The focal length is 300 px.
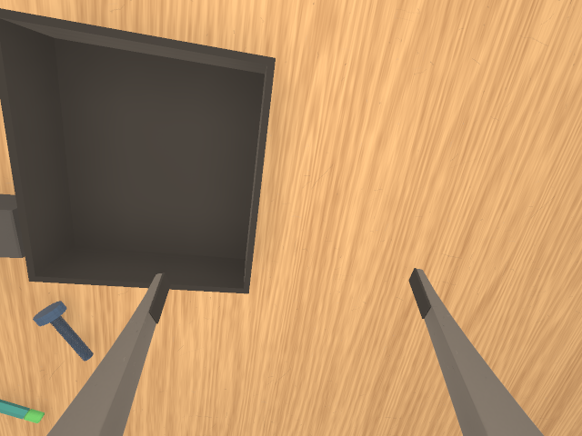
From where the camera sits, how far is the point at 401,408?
315 mm

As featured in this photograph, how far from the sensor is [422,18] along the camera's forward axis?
0.19m

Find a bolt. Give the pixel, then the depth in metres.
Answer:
(64, 328), 0.225 metres

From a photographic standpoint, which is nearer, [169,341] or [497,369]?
[169,341]

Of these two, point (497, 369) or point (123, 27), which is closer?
point (123, 27)

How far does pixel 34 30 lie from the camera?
0.509ft

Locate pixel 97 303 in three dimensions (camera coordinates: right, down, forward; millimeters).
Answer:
(-151, 67, 234)

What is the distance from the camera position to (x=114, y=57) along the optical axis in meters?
0.18

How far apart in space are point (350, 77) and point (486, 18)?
97 mm

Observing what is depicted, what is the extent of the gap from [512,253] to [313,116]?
0.21m

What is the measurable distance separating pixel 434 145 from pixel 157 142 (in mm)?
195

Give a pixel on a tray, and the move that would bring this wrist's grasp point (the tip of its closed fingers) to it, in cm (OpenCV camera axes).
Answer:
[133, 153], offset (-10.3, -6.7, 7.2)

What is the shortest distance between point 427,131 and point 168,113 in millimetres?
180

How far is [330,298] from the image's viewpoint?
0.26 m

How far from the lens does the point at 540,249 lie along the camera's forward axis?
0.27 m

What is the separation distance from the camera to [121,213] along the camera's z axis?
0.688ft

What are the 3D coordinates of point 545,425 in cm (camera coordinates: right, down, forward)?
(30.0, 24.5, 35.4)

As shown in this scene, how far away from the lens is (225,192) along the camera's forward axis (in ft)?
0.70
